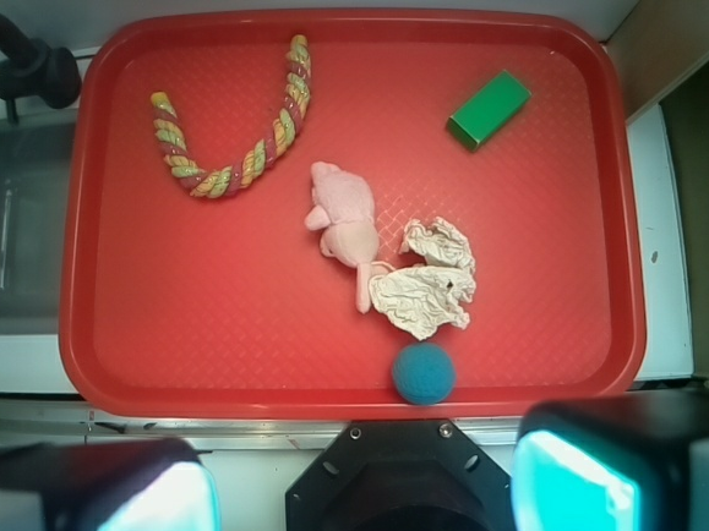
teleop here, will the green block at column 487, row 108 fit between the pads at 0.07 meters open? yes
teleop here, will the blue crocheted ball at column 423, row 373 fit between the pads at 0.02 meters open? no
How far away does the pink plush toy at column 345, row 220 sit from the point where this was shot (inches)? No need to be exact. The pink plush toy at column 345, row 220 lies at roughly 11 inches from the camera.
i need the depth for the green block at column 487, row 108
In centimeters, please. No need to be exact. Looking through the camera, the green block at column 487, row 108 is about 30 centimeters away.
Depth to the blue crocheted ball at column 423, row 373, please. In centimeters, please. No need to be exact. The blue crocheted ball at column 423, row 373 sits 26 centimeters from the camera.
